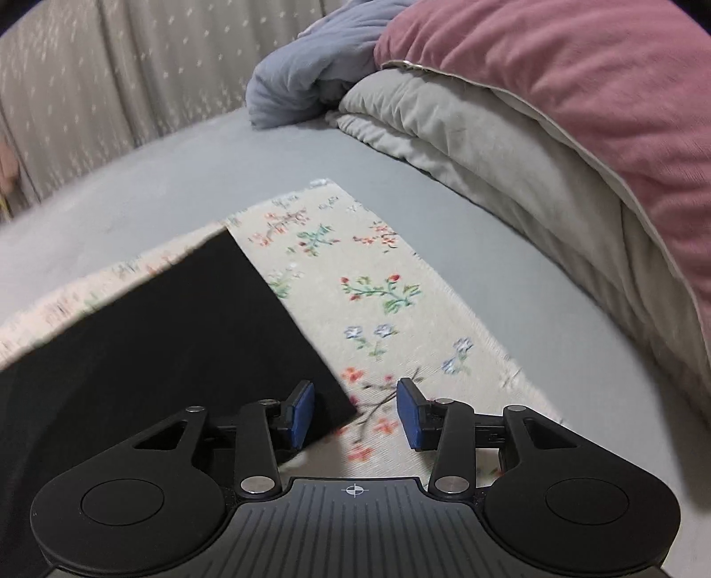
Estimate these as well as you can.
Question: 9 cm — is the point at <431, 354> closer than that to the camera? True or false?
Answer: false

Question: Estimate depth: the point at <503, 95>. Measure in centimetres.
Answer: 18 cm

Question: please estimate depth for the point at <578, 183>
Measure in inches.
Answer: 6 in

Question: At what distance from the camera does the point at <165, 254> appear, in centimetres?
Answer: 27 cm

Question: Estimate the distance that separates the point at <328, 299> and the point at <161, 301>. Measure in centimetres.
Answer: 13 cm

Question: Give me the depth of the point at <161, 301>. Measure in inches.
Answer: 9 in

